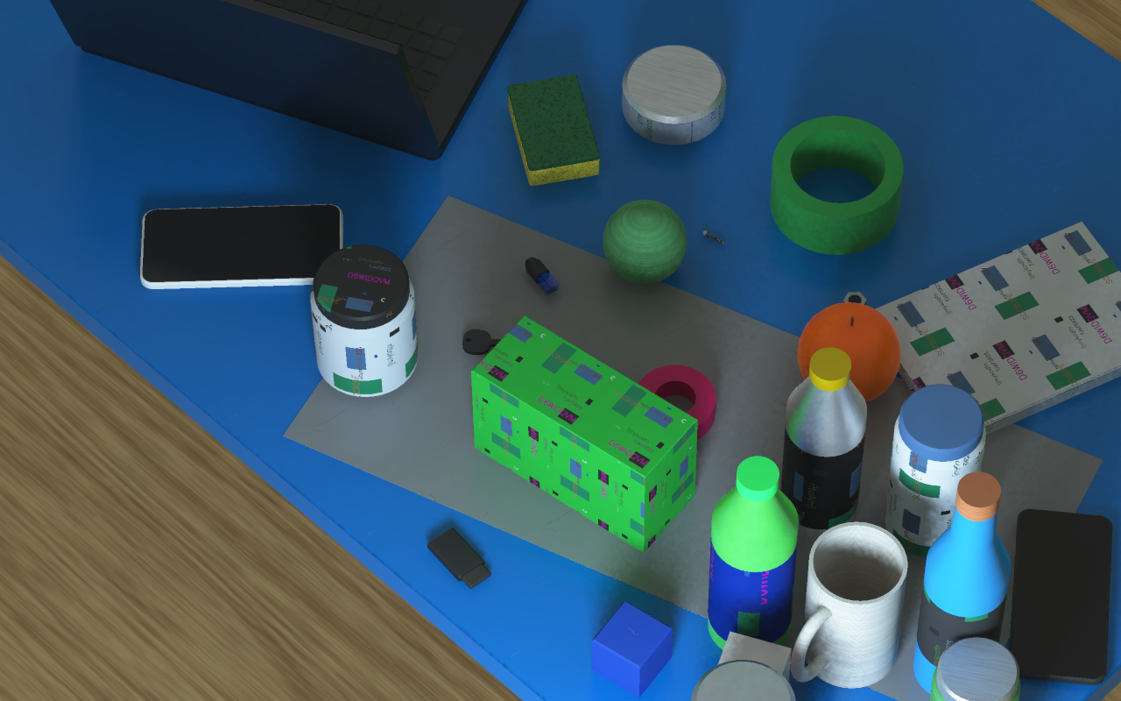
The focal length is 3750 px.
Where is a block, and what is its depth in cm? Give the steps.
Pixel: (631, 648)
Endpoints: (612, 681), (651, 616)
Size in the image = sqrt((651 - 612)**2 + (681 - 616)**2) = 76 px
True size ~ 5.6 cm
Depth = focal length * true size / size in the image = 3750 * 5.6 / 76 = 276.3 cm
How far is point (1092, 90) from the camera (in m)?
3.10
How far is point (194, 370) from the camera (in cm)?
293.6
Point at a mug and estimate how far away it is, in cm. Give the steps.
Pixel: (851, 606)
Endpoints: (806, 598), (902, 611)
Size in the image = sqrt((902 - 806)**2 + (611 - 598)**2) = 97 px
True size ~ 7.0 cm
Depth = focal length * true size / size in the image = 3750 * 7.0 / 97 = 270.6 cm
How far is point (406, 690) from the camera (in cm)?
385.9
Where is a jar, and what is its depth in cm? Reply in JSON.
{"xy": [931, 463], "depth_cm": 272.6}
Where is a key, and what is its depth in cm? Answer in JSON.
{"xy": [478, 342], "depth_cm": 294.5}
